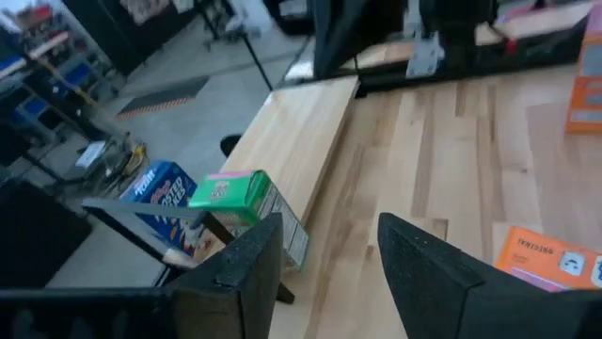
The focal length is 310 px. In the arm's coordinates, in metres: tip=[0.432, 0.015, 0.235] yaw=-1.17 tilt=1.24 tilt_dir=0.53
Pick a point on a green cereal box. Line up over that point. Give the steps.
Green cereal box: pixel (239, 196)
Going straight down, the gripper lands: below the image
Offset right in the image ≈ -0.094 m
Offset up in the image ≈ 0.112 m
Image right, in the arm's axes = (cos(yaw), sin(yaw)) = (cos(-1.17), sin(-1.17)) = (0.390, -0.921)
Image up, in the arm's axes = (-sin(yaw), cos(yaw)) = (0.921, 0.390)
Move = offset right × image right + offset up × image up = -0.094 × (0.390, -0.921) + 0.112 × (0.921, 0.390) = (0.066, 0.130) m
New position = tip + move = (0.432, 0.015) + (0.066, 0.130) = (0.498, 0.145) m
Length of the move = √(0.066² + 0.130²) = 0.146 m
Lined up to begin with (within 0.02 m)? 0.146 ≥ 0.02, so no
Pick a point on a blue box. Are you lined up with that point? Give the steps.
Blue box: pixel (164, 186)
Going straight down, the gripper lands: below the image
Offset right in the image ≈ -0.209 m
Offset up in the image ≈ 0.181 m
Image right, in the arm's axes = (cos(yaw), sin(yaw)) = (cos(-1.17), sin(-1.17)) = (0.390, -0.921)
Image up, in the arm's axes = (-sin(yaw), cos(yaw)) = (0.921, 0.390)
Move = offset right × image right + offset up × image up = -0.209 × (0.390, -0.921) + 0.181 × (0.921, 0.390) = (0.085, 0.263) m
New position = tip + move = (0.432, 0.015) + (0.085, 0.263) = (0.517, 0.278) m
Length of the move = √(0.085² + 0.263²) = 0.276 m
Lined up (within 0.02 m)? 0.276 ≥ 0.02, so no
